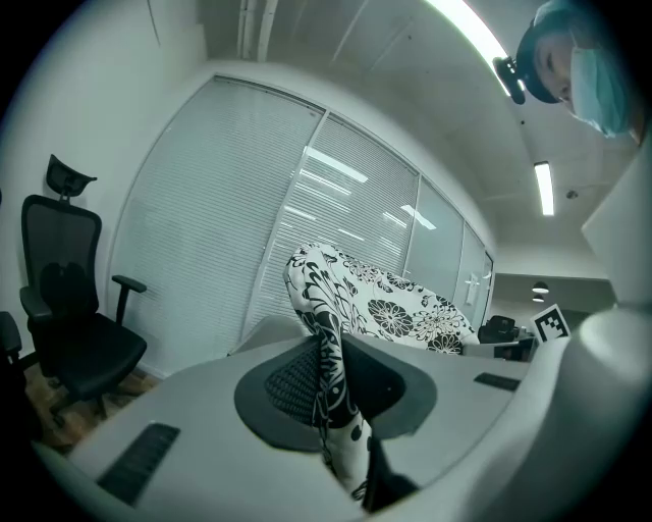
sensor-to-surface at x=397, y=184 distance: 48.2 centimeters.
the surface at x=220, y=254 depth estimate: 41.9 centimeters.
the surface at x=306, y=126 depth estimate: 36.2 centimeters.
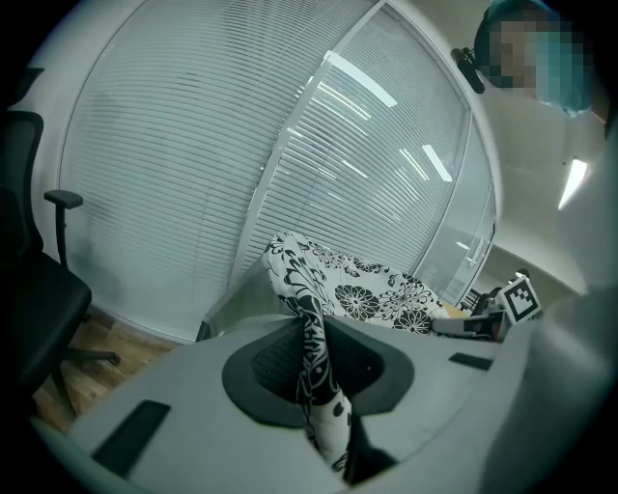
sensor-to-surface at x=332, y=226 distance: 59.2 centimeters.
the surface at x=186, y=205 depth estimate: 41.1 centimeters.
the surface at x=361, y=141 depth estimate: 43.7 centimeters.
